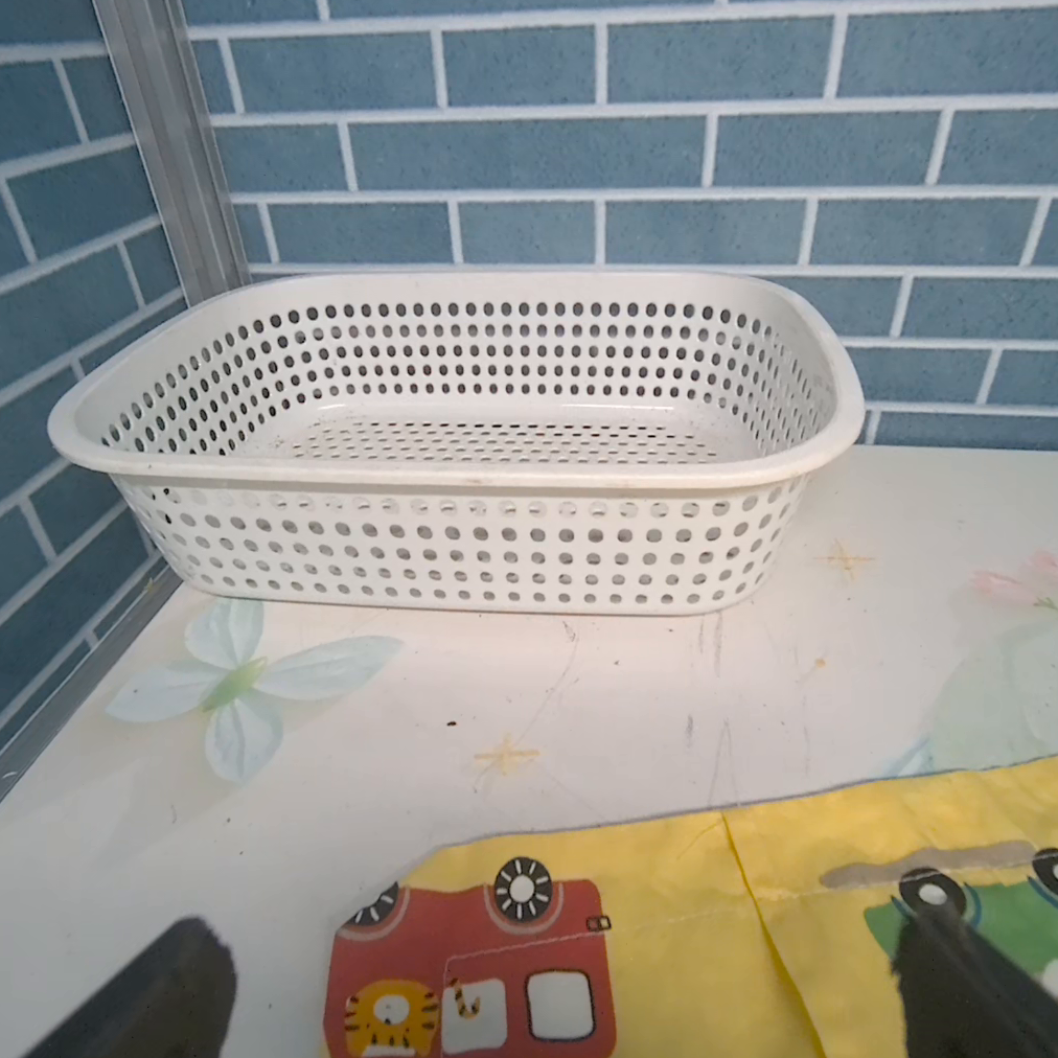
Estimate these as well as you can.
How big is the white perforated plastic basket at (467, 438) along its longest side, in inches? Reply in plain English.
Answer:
Measured end to end, the white perforated plastic basket at (467, 438) is approximately 12.6 in.
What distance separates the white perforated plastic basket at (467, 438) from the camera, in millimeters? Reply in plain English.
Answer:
In this image, the depth of the white perforated plastic basket at (467, 438) is roughly 441 mm.
